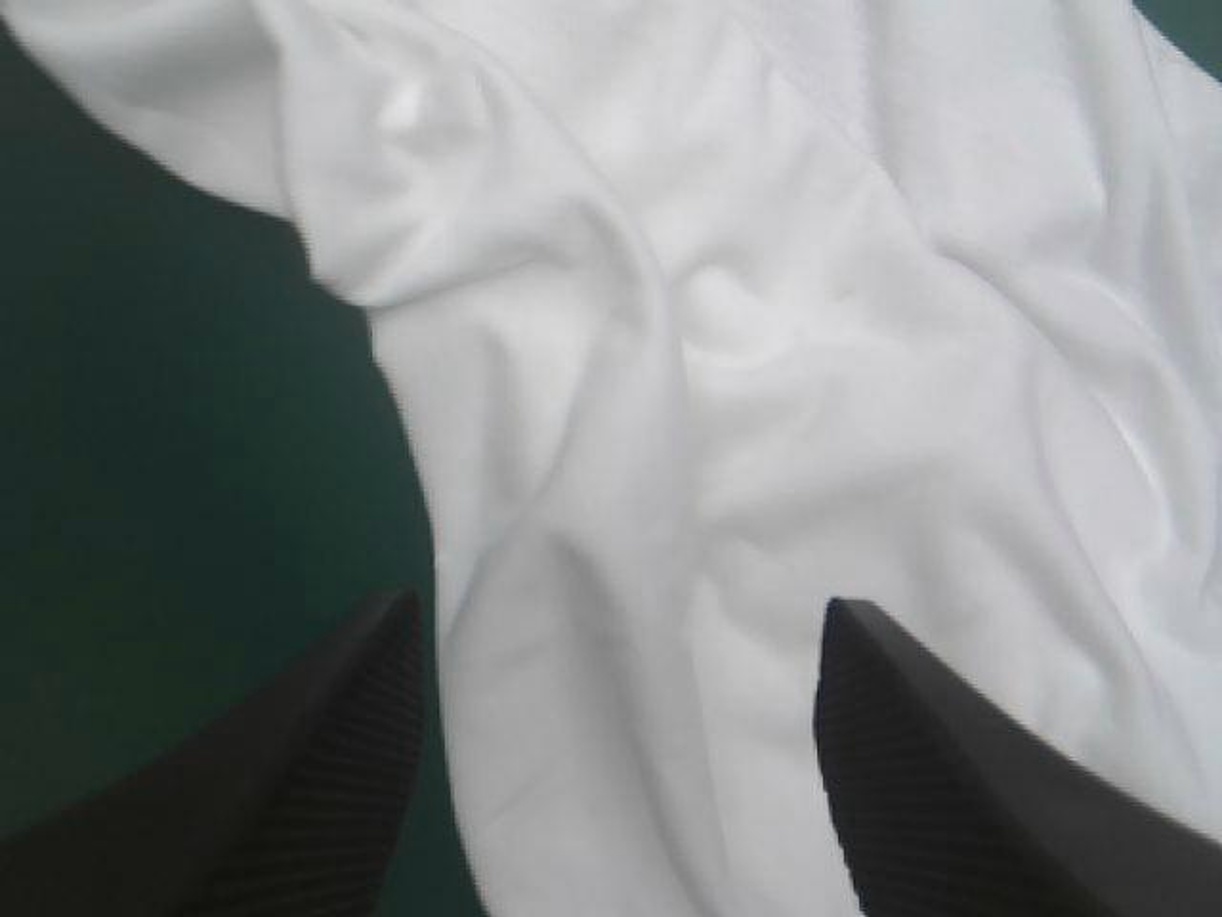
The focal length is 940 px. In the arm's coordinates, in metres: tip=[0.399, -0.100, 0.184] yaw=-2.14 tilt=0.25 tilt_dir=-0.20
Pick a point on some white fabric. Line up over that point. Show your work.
White fabric: pixel (774, 306)
Going straight down, the gripper lands at: (653, 485)
Gap right in the image ≈ 0.029 m
Gap up in the image ≈ 0.045 m
Image right, in the arm's axes = (cos(yaw), sin(yaw)) = (cos(-2.14), sin(-2.14)) = (-0.539, -0.842)
Image up, in the arm's axes = (-sin(yaw), cos(yaw)) = (0.842, -0.539)
Move = gap right × image right + gap up × image up = 0.029 × (-0.539, -0.842) + 0.045 × (0.842, -0.539) = (0.022, -0.049) m
New position = tip + move = (0.399, -0.100) + (0.022, -0.049) = (0.421, -0.149) m
Length of the move = √(0.022² + (-0.049)²) = 0.054 m
Lined up already (within 0.02 m)? 0.054 ≥ 0.02, so no
